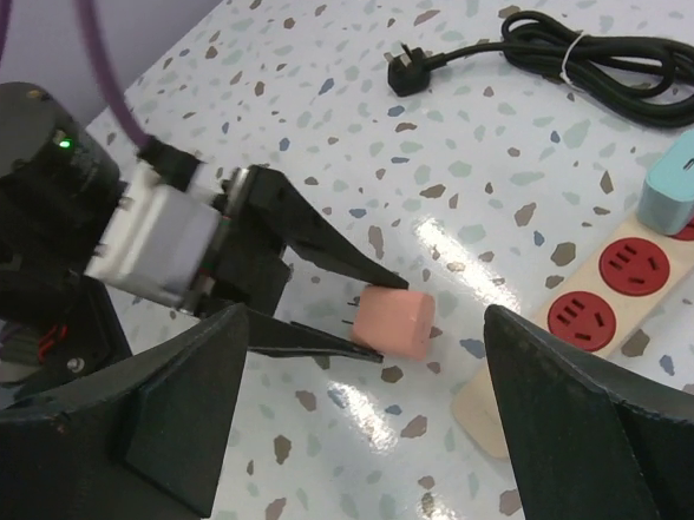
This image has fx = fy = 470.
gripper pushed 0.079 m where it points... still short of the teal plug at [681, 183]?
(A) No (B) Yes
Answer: B
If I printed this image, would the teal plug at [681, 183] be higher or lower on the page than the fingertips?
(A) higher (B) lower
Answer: A
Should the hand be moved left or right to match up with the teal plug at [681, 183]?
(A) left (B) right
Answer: B
